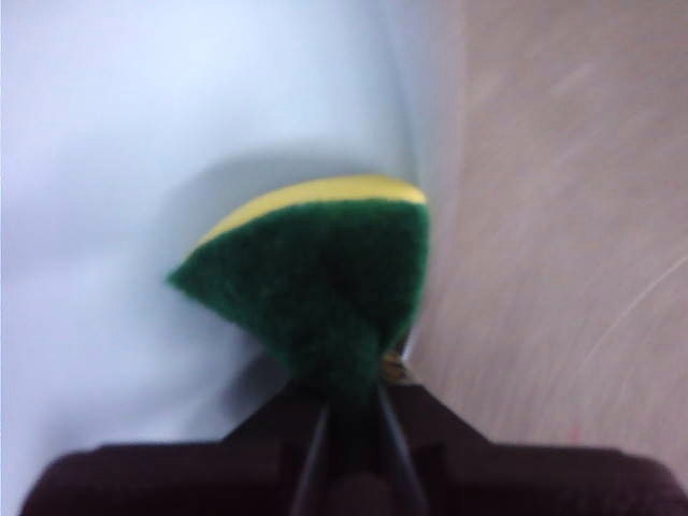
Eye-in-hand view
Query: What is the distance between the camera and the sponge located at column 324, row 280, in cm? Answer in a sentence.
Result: The distance between the lens and the sponge located at column 324, row 280 is 12.9 centimetres.
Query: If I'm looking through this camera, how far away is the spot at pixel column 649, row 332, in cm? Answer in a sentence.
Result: The spot at pixel column 649, row 332 lies at roughly 37.7 centimetres from the camera.
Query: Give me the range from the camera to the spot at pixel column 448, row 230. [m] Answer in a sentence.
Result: Seen from the camera, the spot at pixel column 448, row 230 lies at a depth of 0.338 metres.
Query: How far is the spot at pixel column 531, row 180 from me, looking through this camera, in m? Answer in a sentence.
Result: The range from the camera to the spot at pixel column 531, row 180 is 0.378 metres.
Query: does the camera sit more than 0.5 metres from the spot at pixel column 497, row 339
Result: No
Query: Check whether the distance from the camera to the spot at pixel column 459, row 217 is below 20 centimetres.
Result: No
